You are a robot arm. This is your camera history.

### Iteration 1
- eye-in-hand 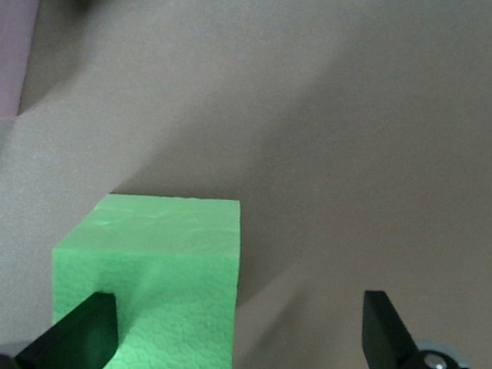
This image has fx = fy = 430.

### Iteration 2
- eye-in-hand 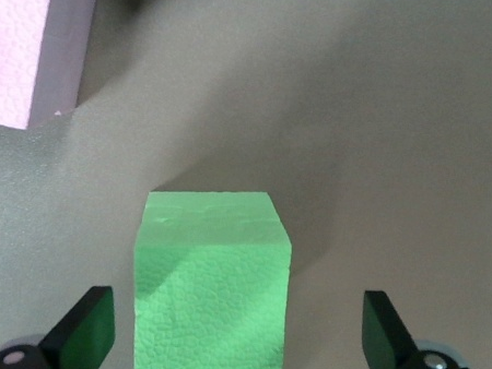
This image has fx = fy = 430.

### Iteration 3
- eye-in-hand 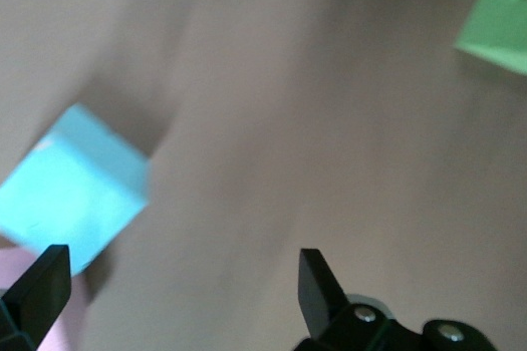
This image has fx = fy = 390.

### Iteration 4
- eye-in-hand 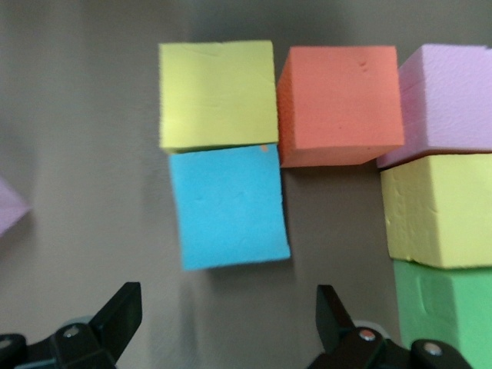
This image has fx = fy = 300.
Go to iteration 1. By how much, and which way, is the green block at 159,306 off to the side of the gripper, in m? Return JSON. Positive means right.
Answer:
{"right_m": -0.024}
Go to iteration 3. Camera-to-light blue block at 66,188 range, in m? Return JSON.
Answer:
{"answer_m": 0.196}
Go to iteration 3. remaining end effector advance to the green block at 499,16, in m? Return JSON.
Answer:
{"answer_m": 0.084}
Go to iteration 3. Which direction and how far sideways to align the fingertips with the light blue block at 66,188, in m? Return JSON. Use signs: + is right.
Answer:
{"right_m": -0.062}
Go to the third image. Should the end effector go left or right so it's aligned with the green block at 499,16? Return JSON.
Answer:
{"answer": "right"}
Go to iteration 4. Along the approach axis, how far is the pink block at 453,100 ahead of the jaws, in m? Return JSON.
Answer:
{"answer_m": 0.009}
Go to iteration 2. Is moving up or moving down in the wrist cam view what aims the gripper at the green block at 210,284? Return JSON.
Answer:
{"answer": "up"}
